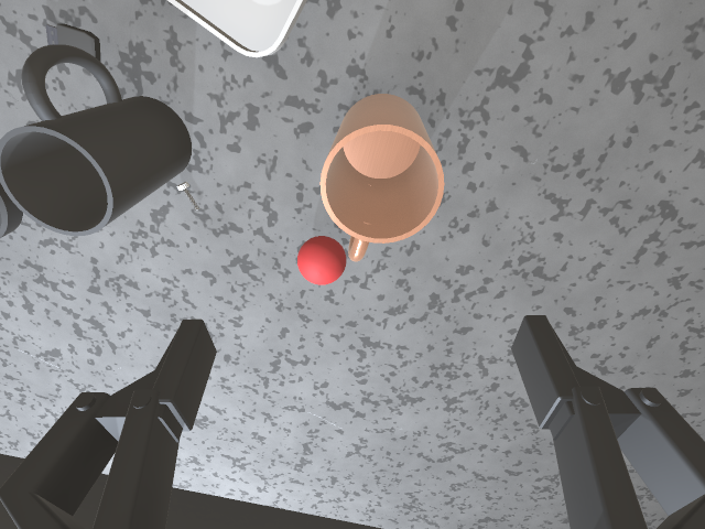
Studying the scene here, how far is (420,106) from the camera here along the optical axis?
0.947 ft

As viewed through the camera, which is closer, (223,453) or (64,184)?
(64,184)

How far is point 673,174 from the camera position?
0.992 ft

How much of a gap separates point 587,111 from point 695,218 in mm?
138

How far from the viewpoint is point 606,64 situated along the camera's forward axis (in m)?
0.267

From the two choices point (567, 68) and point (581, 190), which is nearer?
point (567, 68)

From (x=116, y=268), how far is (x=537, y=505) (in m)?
0.623

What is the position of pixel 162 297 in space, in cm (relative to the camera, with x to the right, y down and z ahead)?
(-19.5, 3.3, 39.8)

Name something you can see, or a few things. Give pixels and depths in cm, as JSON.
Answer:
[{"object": "mug", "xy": [381, 174], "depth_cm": 31.3}, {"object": "bolt", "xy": [187, 193], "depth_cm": 33.0}, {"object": "ball", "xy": [322, 260], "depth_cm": 31.7}, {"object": "plug", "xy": [74, 39], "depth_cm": 27.3}]

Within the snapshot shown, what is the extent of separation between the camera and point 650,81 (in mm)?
271

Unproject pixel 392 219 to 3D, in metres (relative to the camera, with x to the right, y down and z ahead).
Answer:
(0.025, -0.028, 0.244)

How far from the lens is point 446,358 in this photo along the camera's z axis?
1.369 feet

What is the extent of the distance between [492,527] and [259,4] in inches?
28.19

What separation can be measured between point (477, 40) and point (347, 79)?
9.3cm

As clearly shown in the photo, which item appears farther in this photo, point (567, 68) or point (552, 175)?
point (552, 175)

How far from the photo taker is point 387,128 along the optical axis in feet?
0.631

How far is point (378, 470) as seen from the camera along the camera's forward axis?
531 mm

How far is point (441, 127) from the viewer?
0.295 m
